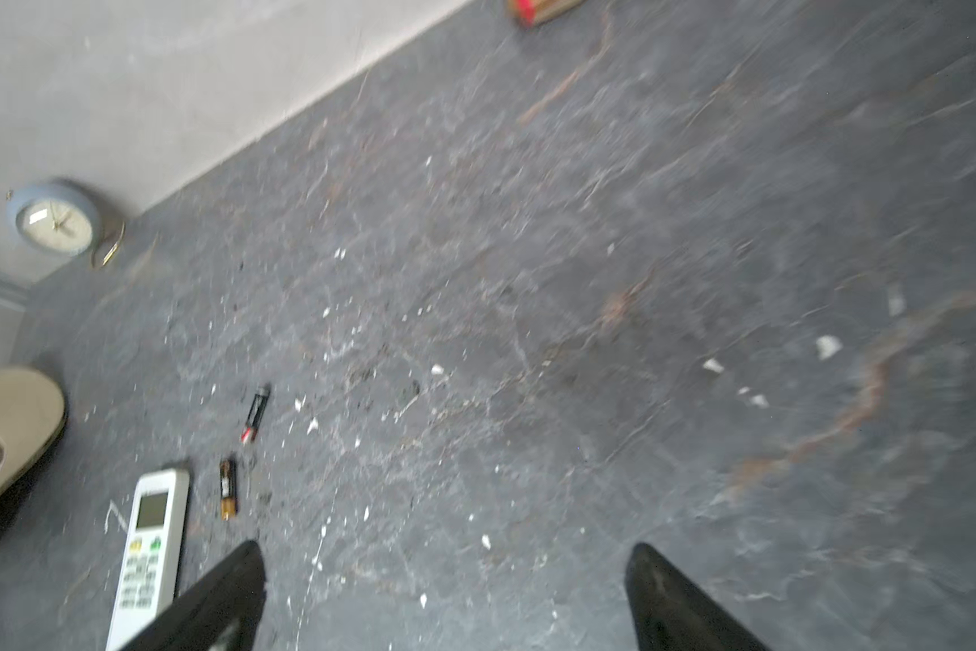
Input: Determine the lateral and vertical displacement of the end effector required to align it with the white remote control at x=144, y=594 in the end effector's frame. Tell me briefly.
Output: You'd move 0.236m left and 0.212m down.
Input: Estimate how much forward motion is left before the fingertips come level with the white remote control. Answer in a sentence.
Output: For the fingertips to be even with the white remote control, the arm must advance 0.124m.
